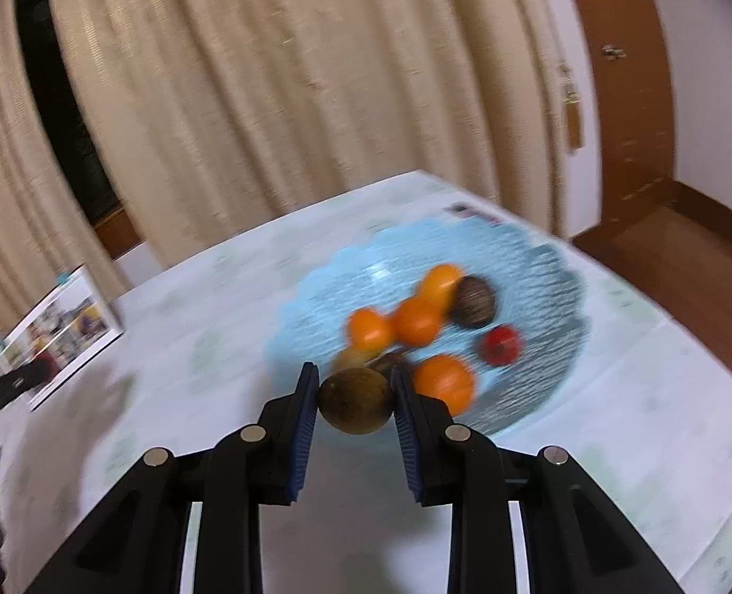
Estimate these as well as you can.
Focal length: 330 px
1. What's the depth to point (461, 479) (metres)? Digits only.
0.063
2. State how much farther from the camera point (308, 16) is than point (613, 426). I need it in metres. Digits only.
0.395
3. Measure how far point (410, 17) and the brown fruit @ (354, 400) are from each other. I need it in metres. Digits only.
0.831
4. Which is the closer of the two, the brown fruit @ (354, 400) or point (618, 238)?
brown fruit @ (354, 400)
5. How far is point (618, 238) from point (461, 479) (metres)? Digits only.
1.824
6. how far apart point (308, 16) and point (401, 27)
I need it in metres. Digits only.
0.218
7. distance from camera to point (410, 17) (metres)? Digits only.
0.549
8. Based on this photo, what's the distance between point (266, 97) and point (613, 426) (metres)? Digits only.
0.825
